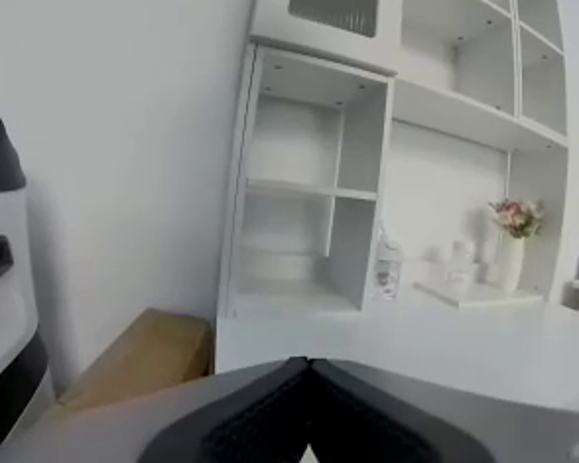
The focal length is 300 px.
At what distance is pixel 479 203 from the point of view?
0.908 m

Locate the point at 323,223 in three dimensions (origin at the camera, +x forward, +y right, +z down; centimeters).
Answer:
(78.3, 9.1, -2.1)

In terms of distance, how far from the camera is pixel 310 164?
755 mm

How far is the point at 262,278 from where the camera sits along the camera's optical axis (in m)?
0.730

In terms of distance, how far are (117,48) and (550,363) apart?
1122mm

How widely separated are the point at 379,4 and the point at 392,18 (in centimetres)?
3.9

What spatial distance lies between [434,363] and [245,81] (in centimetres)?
55.3

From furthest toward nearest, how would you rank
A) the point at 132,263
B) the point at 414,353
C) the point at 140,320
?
the point at 132,263
the point at 140,320
the point at 414,353

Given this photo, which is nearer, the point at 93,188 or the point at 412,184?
the point at 93,188

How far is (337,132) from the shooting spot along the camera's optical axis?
2.486ft

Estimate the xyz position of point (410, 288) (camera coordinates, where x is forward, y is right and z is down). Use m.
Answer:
(0.819, 0.352, 0.169)

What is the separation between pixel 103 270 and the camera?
0.673m

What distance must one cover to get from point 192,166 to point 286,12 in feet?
1.300

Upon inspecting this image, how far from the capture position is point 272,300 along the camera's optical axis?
603 mm

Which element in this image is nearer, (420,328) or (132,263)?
(420,328)

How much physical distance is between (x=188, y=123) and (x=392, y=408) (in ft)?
2.380

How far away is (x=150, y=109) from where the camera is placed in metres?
0.644

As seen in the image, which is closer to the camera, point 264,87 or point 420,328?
point 420,328

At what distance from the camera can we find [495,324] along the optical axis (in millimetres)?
566

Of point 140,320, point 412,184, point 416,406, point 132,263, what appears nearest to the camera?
point 416,406

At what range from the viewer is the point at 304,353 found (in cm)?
42.0

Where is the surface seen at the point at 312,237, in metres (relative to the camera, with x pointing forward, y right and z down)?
(0.782, 0.060, 0.016)

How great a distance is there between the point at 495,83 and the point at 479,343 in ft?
2.249
